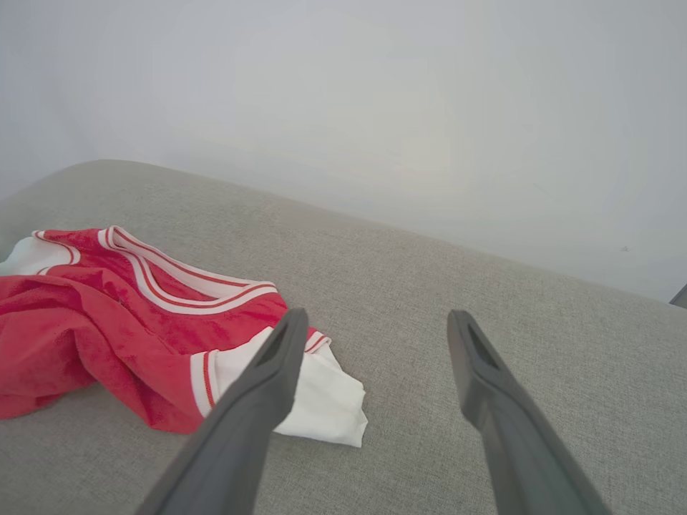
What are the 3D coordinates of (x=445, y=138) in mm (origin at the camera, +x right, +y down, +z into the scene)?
(141, -165, 481)

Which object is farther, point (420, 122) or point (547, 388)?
point (420, 122)

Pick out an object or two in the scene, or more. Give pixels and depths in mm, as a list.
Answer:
- garment [94,322]: 268 mm

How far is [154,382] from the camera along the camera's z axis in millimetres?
255

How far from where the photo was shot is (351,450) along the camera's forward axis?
247 millimetres

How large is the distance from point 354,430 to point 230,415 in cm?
19.7

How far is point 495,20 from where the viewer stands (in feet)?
1.217

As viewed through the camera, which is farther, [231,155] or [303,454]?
[231,155]

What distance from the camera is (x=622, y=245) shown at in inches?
18.18

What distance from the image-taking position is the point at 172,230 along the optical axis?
0.434 metres

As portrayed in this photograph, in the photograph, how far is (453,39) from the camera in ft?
1.314

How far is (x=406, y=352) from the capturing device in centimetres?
29.8

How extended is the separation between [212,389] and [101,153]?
832 millimetres

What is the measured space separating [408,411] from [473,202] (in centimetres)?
36.0

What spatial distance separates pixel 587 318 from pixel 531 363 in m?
0.090

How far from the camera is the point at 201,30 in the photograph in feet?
1.761

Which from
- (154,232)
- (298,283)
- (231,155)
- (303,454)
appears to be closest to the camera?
(303,454)

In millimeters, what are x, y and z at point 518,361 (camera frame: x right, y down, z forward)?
(147, 88, 288)
